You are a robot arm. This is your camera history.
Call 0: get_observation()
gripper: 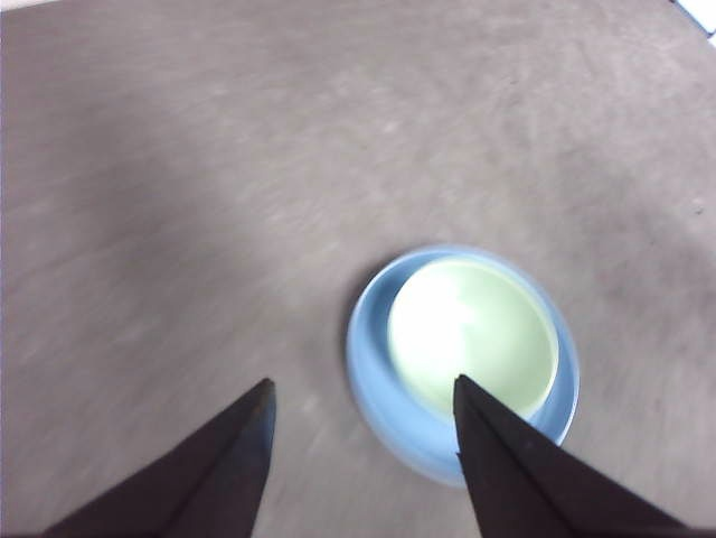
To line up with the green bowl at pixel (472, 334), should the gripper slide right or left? right
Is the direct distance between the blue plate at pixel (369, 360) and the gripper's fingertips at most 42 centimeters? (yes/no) yes
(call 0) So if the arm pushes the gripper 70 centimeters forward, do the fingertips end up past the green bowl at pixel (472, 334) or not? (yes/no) yes
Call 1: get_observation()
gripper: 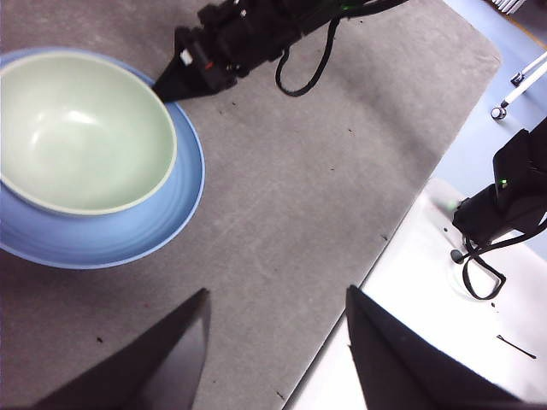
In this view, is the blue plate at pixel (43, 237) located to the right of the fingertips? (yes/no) no
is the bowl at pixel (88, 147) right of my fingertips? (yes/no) no
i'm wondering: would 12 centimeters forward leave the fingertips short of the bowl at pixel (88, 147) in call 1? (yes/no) yes
